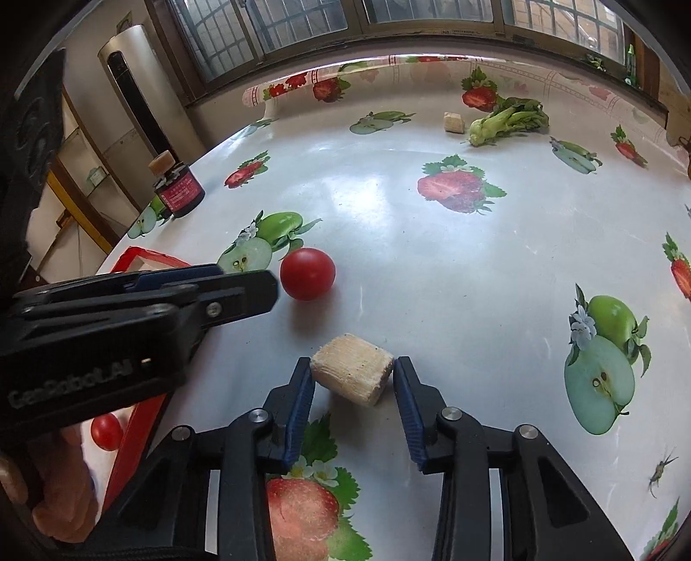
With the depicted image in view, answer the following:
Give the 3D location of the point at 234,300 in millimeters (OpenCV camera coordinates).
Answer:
(-43, 1, 91)

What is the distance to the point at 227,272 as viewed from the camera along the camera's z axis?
0.668ft

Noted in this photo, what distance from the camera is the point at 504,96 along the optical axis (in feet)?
0.89

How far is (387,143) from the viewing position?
266 millimetres

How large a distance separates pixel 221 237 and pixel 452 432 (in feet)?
0.82

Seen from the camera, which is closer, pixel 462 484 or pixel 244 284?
pixel 462 484

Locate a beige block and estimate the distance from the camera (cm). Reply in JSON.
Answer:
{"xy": [352, 374], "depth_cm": 10.6}

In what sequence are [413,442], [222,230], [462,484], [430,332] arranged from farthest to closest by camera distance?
[222,230]
[430,332]
[413,442]
[462,484]

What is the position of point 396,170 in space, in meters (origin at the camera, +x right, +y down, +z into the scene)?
(0.042, -0.119, 0.228)

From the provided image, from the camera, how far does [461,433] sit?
6.7cm

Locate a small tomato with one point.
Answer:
(106, 432)

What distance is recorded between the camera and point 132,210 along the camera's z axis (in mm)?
1405

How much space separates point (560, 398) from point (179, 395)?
236 millimetres

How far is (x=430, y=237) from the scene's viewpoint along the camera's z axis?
0.17 meters

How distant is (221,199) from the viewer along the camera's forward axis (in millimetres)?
286

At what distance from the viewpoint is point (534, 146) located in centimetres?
21.7

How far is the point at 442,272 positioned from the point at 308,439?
0.12m

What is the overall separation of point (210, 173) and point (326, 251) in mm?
322

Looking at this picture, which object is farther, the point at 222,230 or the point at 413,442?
the point at 222,230
